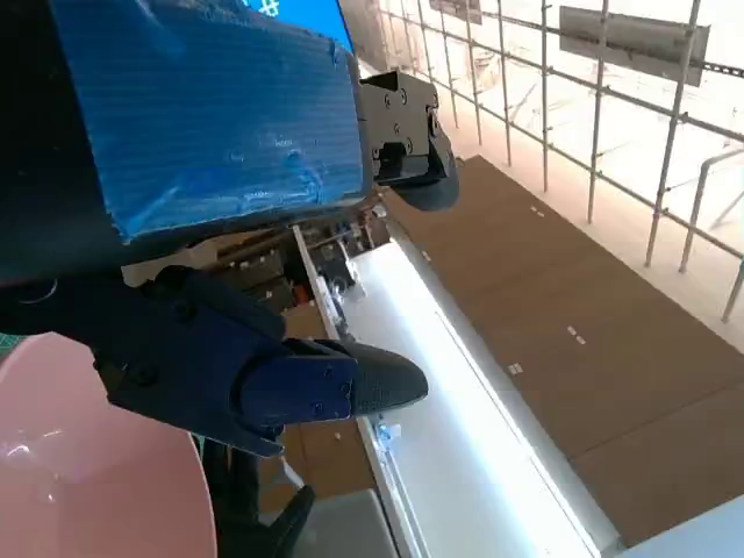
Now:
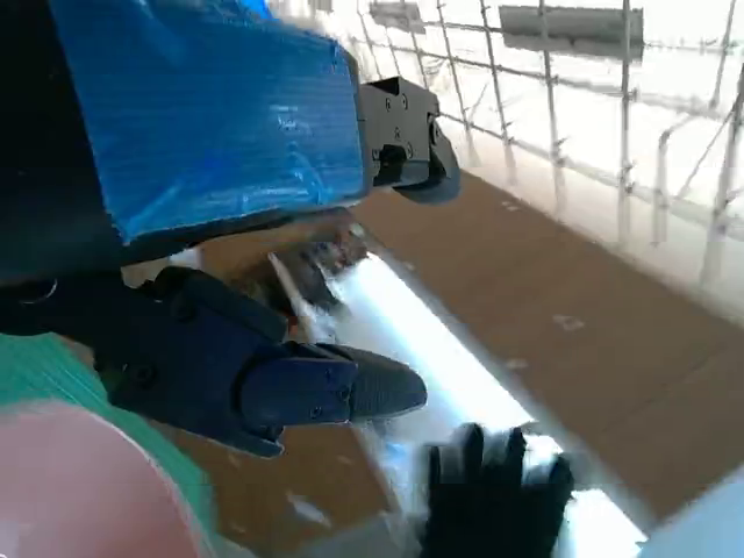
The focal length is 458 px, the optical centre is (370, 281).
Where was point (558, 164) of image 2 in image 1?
[595, 177]
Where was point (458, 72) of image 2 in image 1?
[508, 69]
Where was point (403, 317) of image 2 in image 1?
[415, 307]
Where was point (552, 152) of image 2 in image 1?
[591, 164]
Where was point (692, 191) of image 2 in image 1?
[729, 223]
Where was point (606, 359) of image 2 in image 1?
[610, 378]
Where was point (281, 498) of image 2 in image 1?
[271, 462]
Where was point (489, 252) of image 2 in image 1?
[511, 255]
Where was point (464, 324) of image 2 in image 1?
[474, 323]
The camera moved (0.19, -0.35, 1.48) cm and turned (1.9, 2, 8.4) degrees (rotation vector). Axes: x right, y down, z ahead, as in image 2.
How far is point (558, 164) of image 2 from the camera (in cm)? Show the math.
Same point in image 1: (595, 177)
Lens distortion: small
With the camera's turn undone = (595, 177) rotated by (-1.9, -2, -8.4) degrees = (558, 165)
Disparity in y = 165 − 164 = 1 px, too small to triangulate
Estimated depth ≈ 316.2 cm
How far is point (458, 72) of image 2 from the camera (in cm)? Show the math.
Same point in image 1: (508, 69)
Lens distortion: small
With the camera's turn undone = (508, 69) rotated by (-1.9, -2, -8.4) degrees = (458, 73)
Disparity in y = 73 − 72 = 1 px, too small to triangulate
Estimated depth ≈ 361.1 cm
